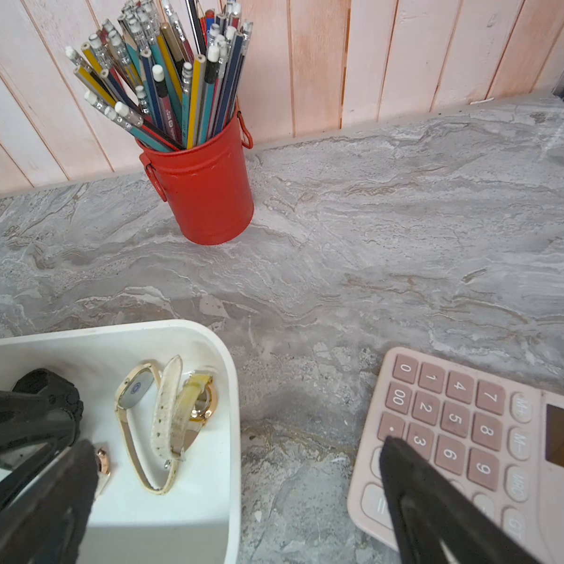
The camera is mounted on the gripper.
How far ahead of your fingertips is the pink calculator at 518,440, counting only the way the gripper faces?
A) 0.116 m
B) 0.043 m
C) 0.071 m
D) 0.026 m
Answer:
C)
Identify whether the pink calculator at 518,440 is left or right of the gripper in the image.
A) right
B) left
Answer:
A)
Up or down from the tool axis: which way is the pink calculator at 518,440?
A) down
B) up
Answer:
A)
